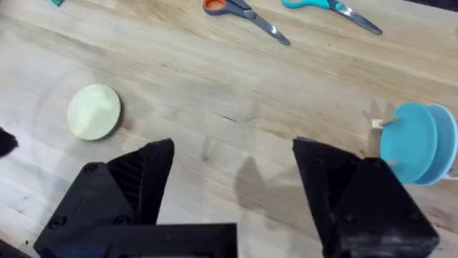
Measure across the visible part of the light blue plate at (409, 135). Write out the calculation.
Actual size: about 11.0 cm
Edge pixels: (408, 102), (408, 182)
Size in the image = 182 - 102 = 80 px
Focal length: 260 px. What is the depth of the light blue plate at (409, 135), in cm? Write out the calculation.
Distance from the camera = focal length * actual size / size in the image = 260 * 11.0 / 80 = 35.8 cm
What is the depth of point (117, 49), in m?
0.552
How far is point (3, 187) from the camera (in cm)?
53.3
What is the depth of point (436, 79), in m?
0.439
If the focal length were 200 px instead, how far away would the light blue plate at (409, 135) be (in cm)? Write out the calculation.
Distance from the camera = focal length * actual size / size in the image = 200 * 11.0 / 80 = 27.5 cm
